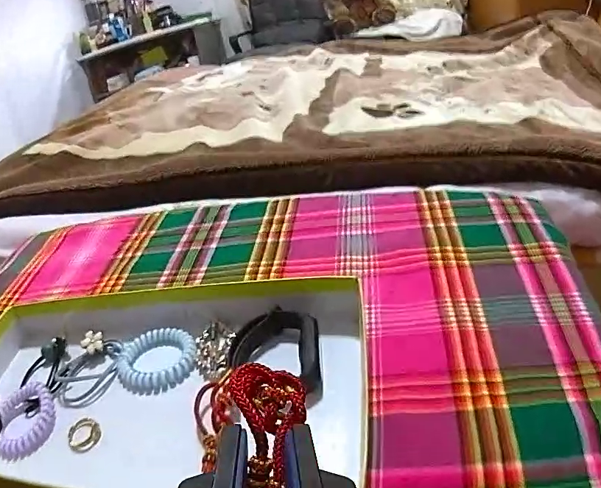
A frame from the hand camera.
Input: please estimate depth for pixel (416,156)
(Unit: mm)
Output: 548 mm.
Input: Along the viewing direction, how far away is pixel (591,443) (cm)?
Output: 18.3 cm.
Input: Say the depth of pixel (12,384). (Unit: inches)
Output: 11.1 in.
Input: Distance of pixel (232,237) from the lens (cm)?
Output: 40.8 cm.
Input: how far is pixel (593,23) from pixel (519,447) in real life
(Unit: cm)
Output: 181.8 cm.
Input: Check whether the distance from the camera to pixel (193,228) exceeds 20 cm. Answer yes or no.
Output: Yes.
